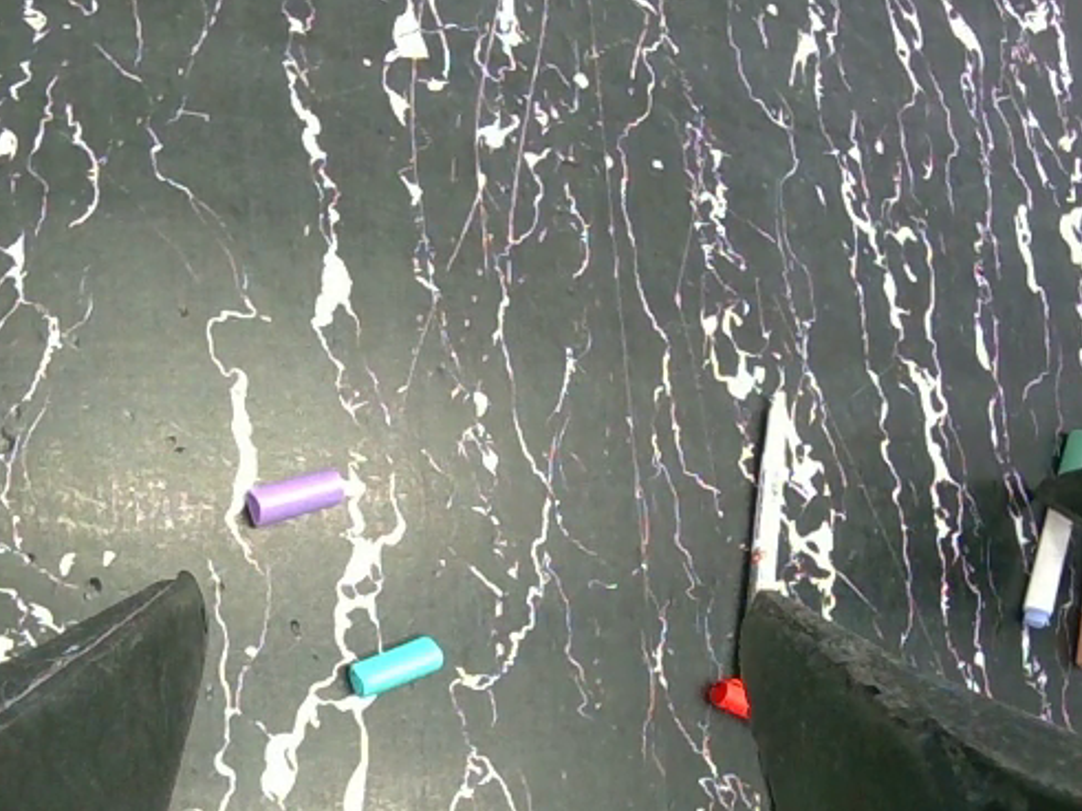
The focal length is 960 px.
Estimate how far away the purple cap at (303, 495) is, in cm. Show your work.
Physical size ≈ 3.4 cm
Opposite edges: (247, 509), (345, 486)
Size in pixels = √((345 - 247)² + (509 - 486)²) = 101 px
Distance from the camera = focal length × physical size / size in pixels = 960 × 3.4 / 101 = 32.3 cm
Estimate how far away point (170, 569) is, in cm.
29.6
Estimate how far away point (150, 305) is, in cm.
30.4
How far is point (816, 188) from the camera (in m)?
0.46
